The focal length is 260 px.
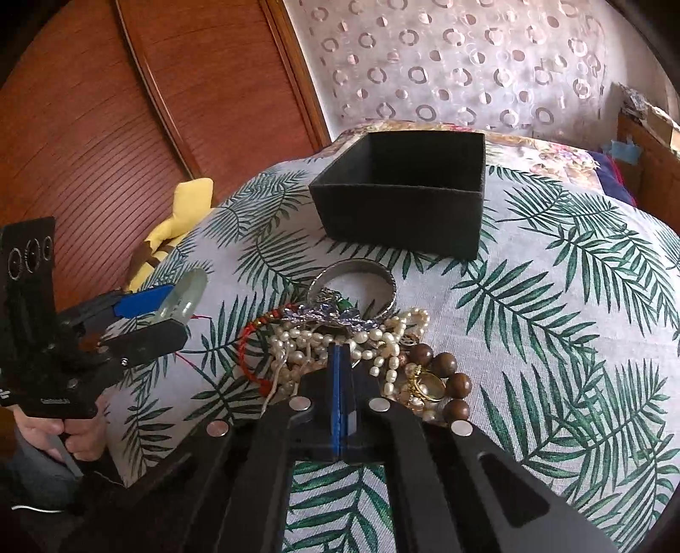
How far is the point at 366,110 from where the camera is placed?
1822 mm

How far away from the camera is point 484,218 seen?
7.79 inches

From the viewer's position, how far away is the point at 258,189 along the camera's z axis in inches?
14.85

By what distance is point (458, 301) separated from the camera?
15.6 cm

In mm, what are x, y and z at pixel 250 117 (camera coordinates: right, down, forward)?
(-372, -712, 888)

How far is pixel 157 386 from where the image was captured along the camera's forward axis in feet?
0.580

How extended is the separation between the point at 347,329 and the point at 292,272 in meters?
0.095

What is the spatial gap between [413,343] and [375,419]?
0.235 ft

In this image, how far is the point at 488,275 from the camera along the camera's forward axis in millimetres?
161

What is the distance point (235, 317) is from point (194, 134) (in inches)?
34.16

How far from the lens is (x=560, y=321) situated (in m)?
0.120

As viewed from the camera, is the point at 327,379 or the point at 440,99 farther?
the point at 440,99

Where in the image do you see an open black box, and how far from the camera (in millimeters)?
[404,192], 157 millimeters

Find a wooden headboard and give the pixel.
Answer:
[128,106]

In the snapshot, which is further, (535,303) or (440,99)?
(440,99)

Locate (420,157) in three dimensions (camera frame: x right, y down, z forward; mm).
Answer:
(86, -137, 243)

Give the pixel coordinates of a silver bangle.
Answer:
[357, 277]

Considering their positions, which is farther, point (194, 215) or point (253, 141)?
point (253, 141)

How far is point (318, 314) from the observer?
0.489ft

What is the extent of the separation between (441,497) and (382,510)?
0.248 ft
